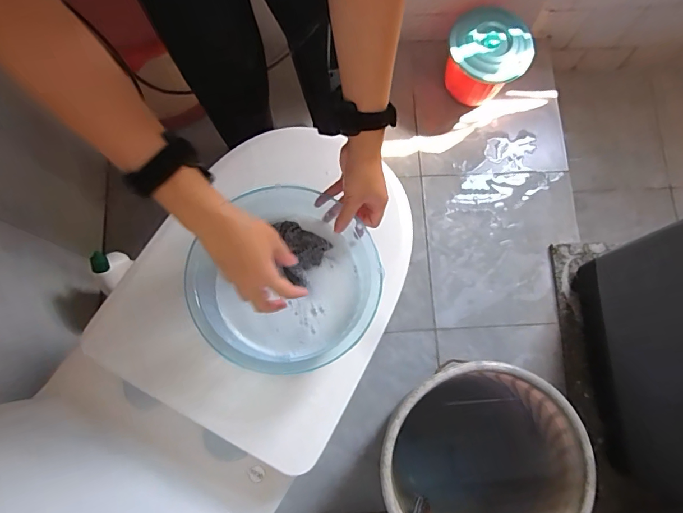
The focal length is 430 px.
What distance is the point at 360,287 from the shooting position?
56.8 centimetres

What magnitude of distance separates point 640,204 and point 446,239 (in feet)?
2.304

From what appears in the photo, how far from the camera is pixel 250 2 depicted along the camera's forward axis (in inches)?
26.79

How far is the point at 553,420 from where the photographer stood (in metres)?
0.743

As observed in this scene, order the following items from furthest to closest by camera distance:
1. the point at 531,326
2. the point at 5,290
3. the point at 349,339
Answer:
the point at 531,326, the point at 5,290, the point at 349,339

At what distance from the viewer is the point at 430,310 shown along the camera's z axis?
1.054 m

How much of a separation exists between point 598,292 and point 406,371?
0.467m

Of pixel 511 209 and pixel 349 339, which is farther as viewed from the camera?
pixel 511 209

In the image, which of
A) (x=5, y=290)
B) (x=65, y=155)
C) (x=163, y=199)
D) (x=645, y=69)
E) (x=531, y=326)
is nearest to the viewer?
(x=163, y=199)

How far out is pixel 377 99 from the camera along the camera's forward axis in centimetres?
44.2

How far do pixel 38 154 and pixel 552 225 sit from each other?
1.157 meters

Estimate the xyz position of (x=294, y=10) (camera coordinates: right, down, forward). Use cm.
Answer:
(-6.4, -34.1, 62.5)

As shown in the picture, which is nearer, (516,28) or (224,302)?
(224,302)

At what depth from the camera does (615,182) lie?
1367 mm

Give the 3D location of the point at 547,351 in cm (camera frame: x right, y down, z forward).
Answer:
(50.1, 23.2, 102.2)

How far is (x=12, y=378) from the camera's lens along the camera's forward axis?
70.6 cm

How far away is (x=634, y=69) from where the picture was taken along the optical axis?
1.428 meters

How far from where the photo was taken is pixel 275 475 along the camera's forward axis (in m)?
0.582

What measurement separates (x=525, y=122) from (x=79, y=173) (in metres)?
1.100

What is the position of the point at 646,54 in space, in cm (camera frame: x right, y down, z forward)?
(97.3, -63.9, 139.6)

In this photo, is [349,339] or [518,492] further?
[518,492]

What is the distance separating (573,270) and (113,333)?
3.355ft

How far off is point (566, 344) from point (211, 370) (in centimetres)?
86.1
